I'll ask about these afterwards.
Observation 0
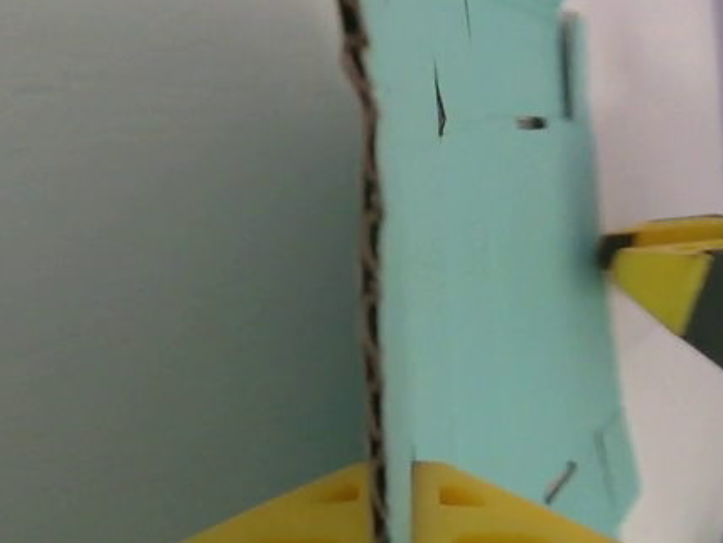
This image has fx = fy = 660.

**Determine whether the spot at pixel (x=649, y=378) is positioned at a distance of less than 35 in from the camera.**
yep

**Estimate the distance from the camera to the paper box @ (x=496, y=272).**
approx. 9.2 in

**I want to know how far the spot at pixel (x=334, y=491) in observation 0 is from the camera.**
approx. 3.3 in

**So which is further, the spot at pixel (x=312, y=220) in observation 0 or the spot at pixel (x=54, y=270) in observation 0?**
the spot at pixel (x=312, y=220) in observation 0

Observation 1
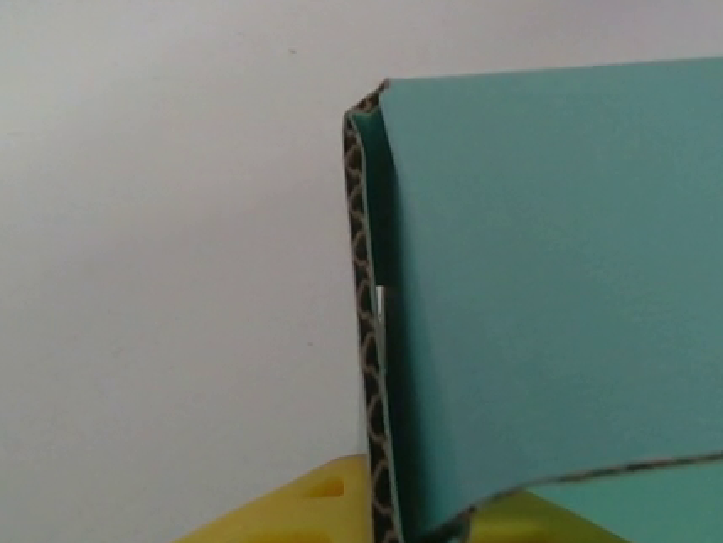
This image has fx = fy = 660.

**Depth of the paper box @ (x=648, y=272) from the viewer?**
approx. 2.9 in

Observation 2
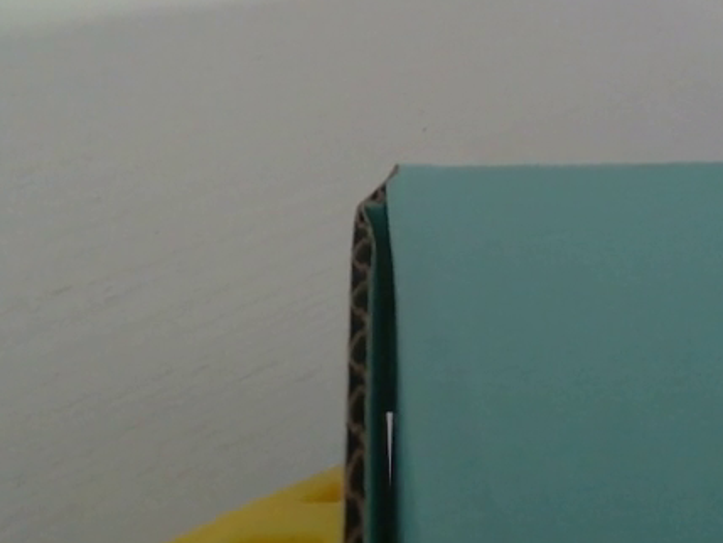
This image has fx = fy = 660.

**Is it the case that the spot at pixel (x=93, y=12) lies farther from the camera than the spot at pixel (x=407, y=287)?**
yep

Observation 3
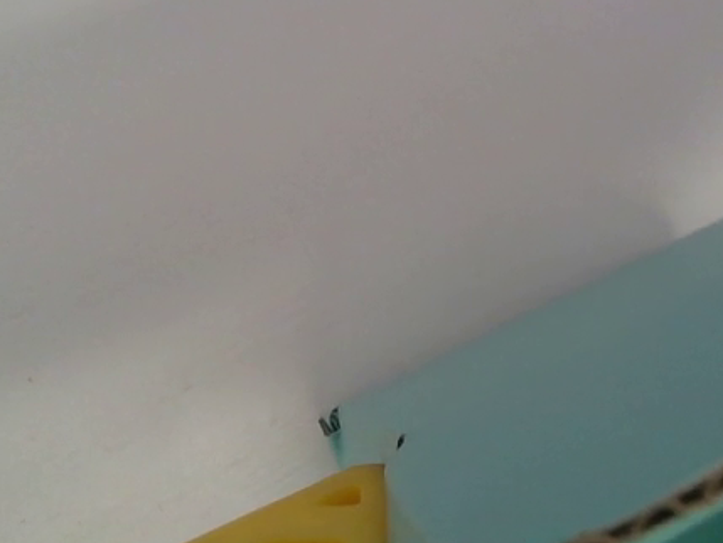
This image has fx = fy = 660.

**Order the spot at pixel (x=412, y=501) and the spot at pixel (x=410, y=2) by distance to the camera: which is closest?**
the spot at pixel (x=412, y=501)

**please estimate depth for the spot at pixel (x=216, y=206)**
approx. 8.9 in

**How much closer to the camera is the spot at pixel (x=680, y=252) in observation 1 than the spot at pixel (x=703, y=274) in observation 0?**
6.5 in

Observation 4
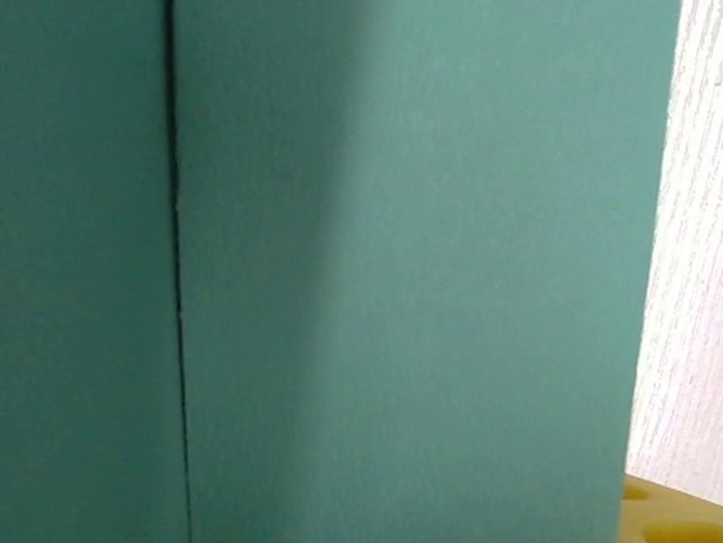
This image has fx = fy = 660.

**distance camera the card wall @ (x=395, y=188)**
approx. 2.2 in

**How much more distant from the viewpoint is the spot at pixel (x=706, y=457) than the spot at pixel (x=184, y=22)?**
approx. 4.7 in

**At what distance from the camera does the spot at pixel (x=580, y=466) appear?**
approx. 2.5 in

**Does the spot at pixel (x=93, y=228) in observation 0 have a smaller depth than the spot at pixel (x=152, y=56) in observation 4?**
nope

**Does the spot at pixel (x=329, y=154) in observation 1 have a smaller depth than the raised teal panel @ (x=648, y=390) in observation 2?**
nope

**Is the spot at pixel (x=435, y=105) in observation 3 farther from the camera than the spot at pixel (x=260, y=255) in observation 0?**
yep

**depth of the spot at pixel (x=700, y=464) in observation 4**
approx. 6.7 in

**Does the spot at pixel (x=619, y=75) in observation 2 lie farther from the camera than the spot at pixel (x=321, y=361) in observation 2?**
yep

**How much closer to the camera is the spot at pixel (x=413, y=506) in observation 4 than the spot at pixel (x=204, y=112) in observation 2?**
3.1 in

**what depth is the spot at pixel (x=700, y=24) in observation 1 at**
approx. 9.2 in

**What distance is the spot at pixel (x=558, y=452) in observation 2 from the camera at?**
approx. 2.4 in

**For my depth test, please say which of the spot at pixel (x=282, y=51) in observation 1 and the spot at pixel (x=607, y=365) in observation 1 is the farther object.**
the spot at pixel (x=282, y=51) in observation 1

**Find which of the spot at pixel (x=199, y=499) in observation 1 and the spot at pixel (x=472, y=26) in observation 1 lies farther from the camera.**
the spot at pixel (x=472, y=26) in observation 1

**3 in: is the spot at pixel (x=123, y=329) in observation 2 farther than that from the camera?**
yep

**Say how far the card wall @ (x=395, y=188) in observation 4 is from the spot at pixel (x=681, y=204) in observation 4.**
approx. 4.8 in

